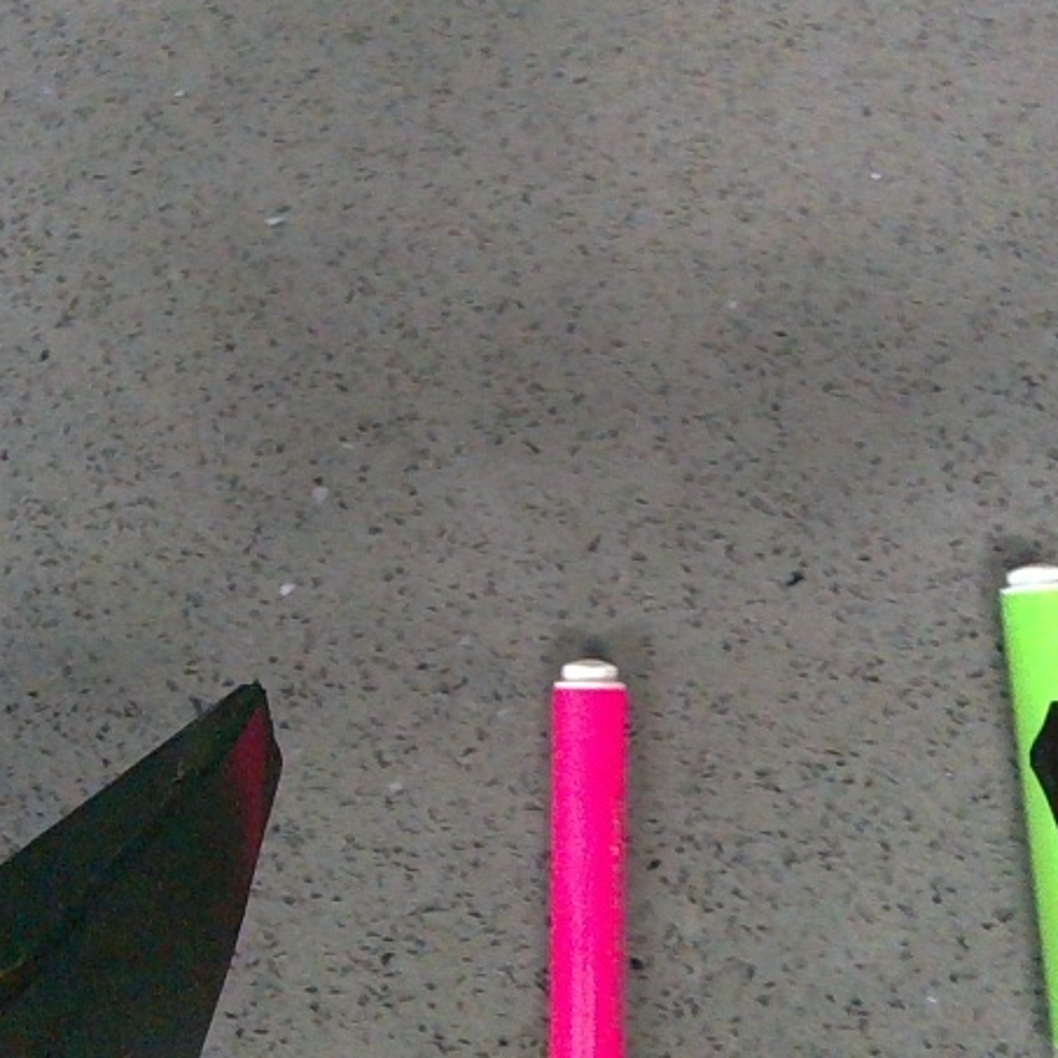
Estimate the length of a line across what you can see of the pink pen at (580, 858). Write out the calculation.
True size ≈ 1.6 cm
Edge pixels: (548, 858), (623, 858)
Apparent size = 623 - 548 = 75 px
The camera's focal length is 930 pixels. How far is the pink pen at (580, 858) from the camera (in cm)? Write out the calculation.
Distance = focal length × true size / apparent size = 930 × 1.6 / 75 = 19.8 cm
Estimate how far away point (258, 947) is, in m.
0.201
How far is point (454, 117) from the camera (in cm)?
24.4
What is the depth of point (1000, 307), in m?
0.222
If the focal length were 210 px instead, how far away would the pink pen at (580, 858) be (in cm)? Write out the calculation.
Distance = focal length × true size / apparent size = 210 × 1.6 / 75 = 4.5 cm
